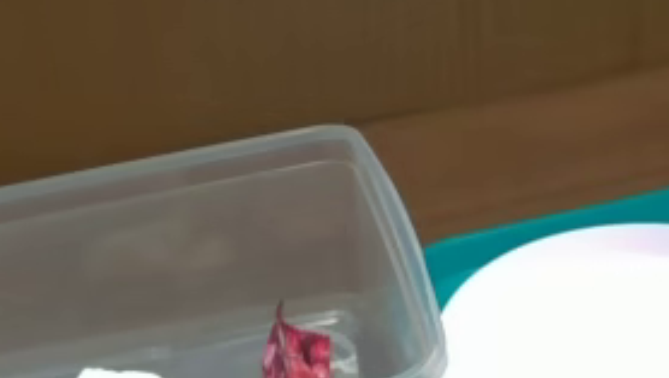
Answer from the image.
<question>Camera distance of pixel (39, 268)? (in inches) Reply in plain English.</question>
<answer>It's about 14.4 inches away.</answer>
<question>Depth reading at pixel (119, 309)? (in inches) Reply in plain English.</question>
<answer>15.1 inches from the camera.</answer>
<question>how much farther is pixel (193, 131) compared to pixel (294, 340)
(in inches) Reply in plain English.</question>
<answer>It's 10.2 inches farther away.</answer>
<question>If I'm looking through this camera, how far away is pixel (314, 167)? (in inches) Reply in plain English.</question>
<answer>About 13.9 inches.</answer>
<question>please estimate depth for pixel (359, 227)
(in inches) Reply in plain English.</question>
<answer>Looks like 13.7 inches.</answer>
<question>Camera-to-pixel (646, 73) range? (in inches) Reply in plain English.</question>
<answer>The camera is 24.8 inches from pixel (646, 73).</answer>
